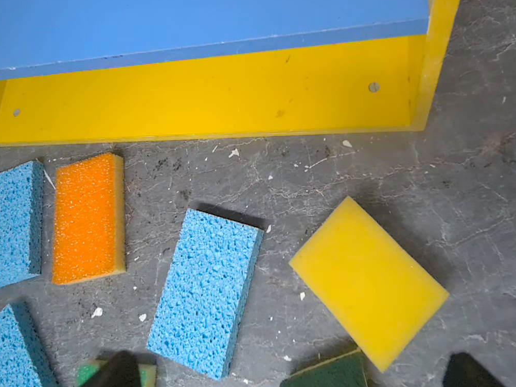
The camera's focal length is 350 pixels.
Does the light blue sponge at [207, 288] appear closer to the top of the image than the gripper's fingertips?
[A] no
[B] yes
B
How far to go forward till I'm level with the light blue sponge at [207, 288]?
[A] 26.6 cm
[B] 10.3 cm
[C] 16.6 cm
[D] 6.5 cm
C
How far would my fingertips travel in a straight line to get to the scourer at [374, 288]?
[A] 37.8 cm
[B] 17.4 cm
B
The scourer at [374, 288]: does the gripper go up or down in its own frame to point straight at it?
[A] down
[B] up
A
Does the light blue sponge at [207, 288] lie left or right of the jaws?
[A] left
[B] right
A
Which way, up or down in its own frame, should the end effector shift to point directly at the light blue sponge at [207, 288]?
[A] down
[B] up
A
